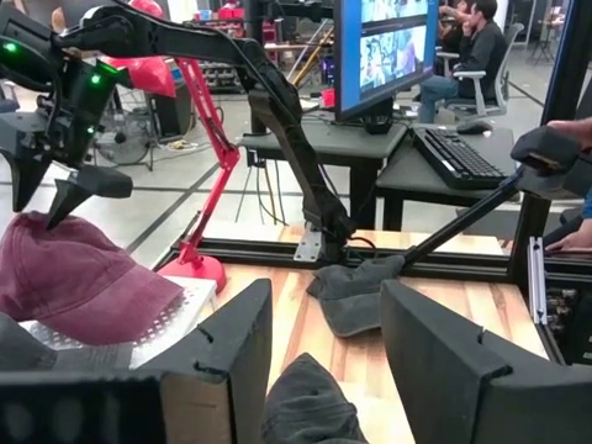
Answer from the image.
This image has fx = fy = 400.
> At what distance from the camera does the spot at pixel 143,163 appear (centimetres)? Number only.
400.5
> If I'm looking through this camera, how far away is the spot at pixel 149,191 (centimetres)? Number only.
338.5
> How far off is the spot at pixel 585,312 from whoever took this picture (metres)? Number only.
0.750
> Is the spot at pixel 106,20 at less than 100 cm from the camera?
yep
